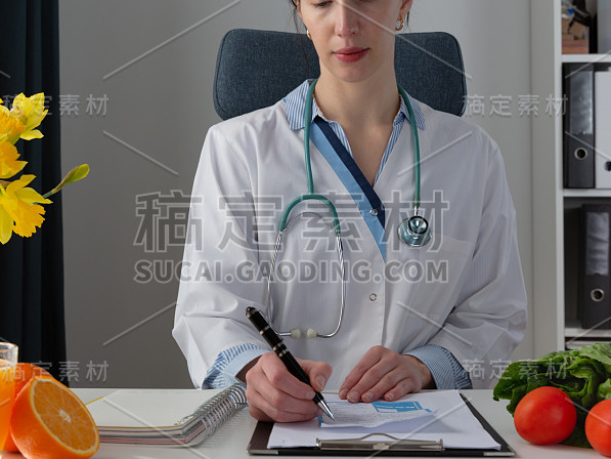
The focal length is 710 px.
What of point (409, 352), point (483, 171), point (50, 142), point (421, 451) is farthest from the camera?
point (50, 142)

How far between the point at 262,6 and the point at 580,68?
3.19ft

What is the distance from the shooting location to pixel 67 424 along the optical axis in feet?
2.15

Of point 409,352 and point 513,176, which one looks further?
point 513,176

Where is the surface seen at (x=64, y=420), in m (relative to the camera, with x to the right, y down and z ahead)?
(-0.23, 0.18, 0.66)

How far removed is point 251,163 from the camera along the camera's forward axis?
1.37 metres

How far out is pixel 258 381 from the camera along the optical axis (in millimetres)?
819

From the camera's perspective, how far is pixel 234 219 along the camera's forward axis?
1316mm

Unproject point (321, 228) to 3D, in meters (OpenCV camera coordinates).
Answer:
(0.03, 0.00, 1.31)

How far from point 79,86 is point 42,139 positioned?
38cm

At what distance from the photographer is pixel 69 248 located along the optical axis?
217cm

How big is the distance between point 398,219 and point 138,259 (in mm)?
1150

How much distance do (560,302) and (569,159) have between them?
409 millimetres

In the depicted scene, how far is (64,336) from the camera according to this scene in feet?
6.52

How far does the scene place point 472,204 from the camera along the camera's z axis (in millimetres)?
1418

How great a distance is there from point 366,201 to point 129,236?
113cm

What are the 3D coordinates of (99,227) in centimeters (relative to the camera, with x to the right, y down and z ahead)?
(-65, 0, 220)

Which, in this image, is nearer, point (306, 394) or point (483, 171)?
point (306, 394)

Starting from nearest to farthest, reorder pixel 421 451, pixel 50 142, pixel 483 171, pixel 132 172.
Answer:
pixel 421 451 < pixel 483 171 < pixel 50 142 < pixel 132 172

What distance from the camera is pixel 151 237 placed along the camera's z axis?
226cm

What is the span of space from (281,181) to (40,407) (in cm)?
77

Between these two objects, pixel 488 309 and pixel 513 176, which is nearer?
pixel 488 309

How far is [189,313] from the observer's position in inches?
47.6
